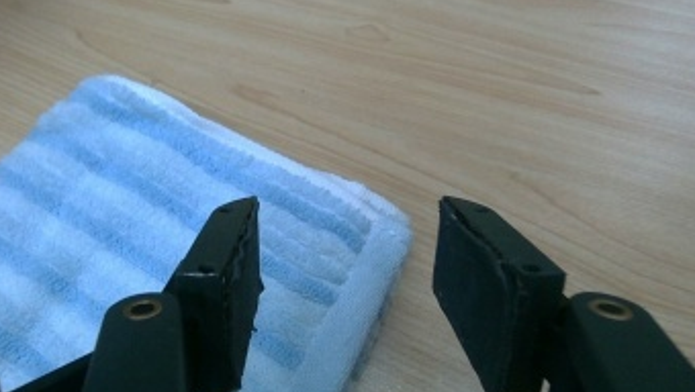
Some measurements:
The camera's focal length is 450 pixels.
the spot at <608, 68> z distance from camera - 20.1 cm.
the spot at <193, 194> depth estimate - 13.4 cm.
camera range to the spot at <630, 68> - 20.2 cm.
the spot at <252, 11> depth - 21.7 cm.
Distance (the spot at <223, 21>, the spot at <252, 11>) - 1.5 cm.
viewer distance to the spot at <454, 362> - 12.9 cm.
estimated depth of the spot at <373, 237> - 12.7 cm.
